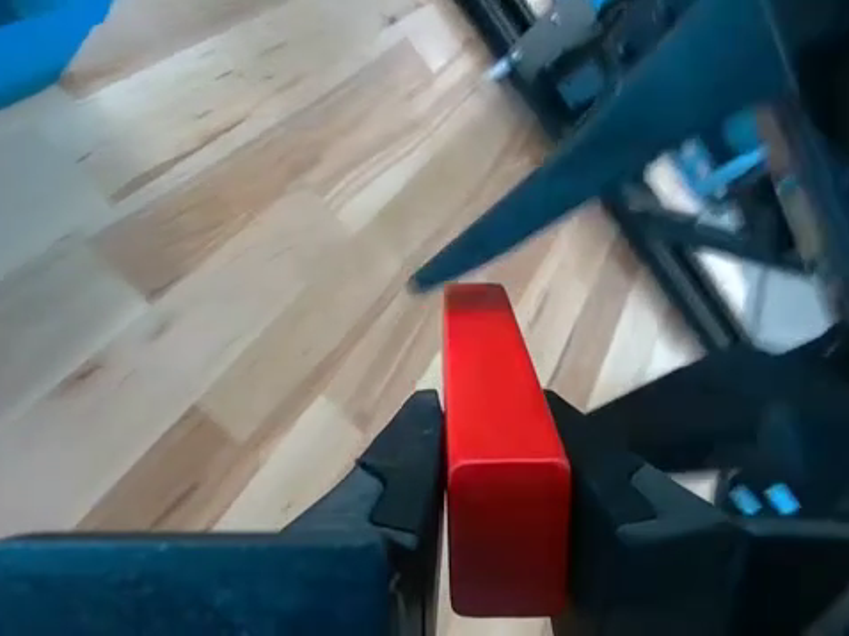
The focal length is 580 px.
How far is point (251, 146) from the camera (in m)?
0.318
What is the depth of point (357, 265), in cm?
34.3
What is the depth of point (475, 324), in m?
0.118
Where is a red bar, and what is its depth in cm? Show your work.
Position in the image: (494, 432)
Edges: (444, 452), (563, 449)
Span in pixels = √((563 - 444)² + (452 - 449)²) = 119 px
Physical span ≈ 1.6 cm
Distance from the camera = focal length × physical span / span in pixels = 580 × 1.6 / 119 = 7.8 cm
